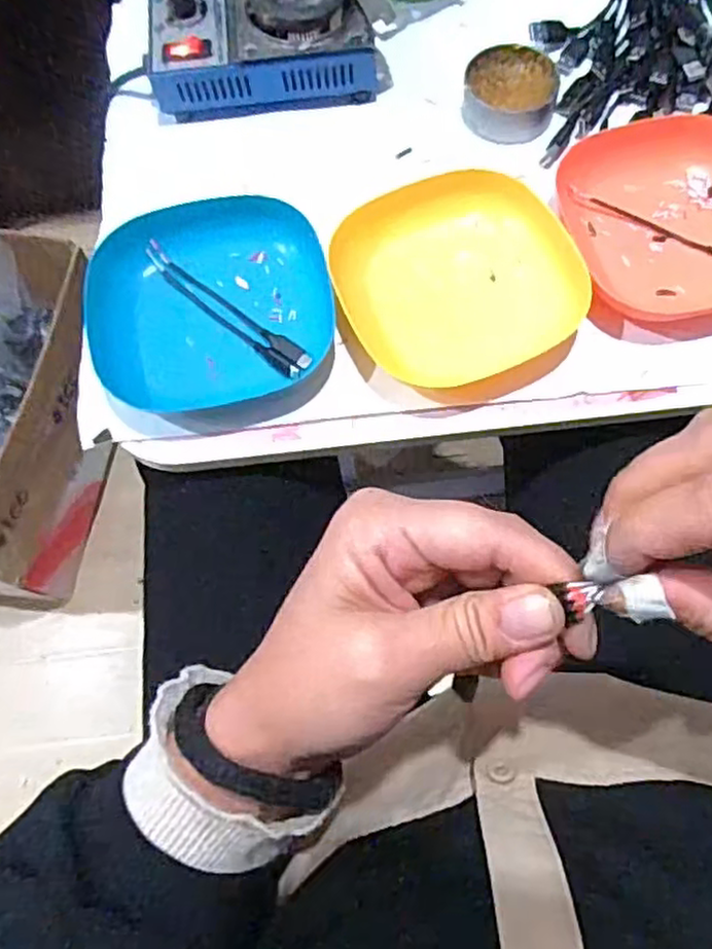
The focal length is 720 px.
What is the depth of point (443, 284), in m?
0.42
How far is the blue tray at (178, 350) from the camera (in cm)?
43.4
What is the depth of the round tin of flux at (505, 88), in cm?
49.5
